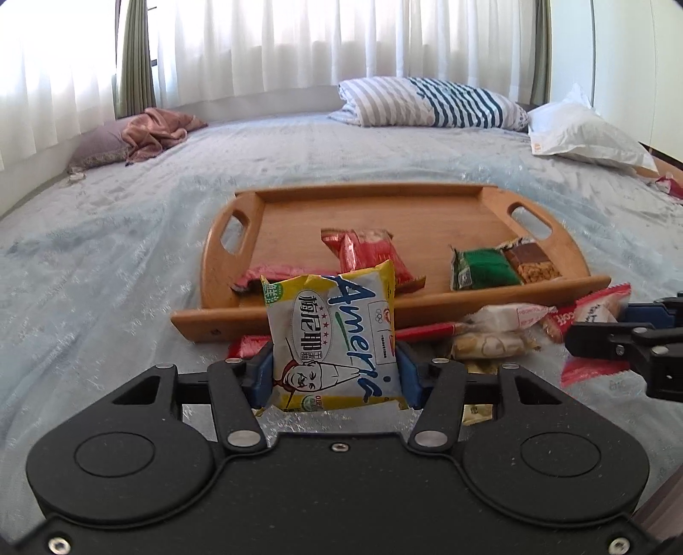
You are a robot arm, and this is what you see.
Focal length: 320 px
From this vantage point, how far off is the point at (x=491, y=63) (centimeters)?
140.2cm
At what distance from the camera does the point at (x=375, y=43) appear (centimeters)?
133.5cm
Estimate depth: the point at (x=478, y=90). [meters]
1.273m
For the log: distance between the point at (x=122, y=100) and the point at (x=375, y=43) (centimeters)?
129.4cm
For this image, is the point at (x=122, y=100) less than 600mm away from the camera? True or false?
false
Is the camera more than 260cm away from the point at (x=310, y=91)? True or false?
false
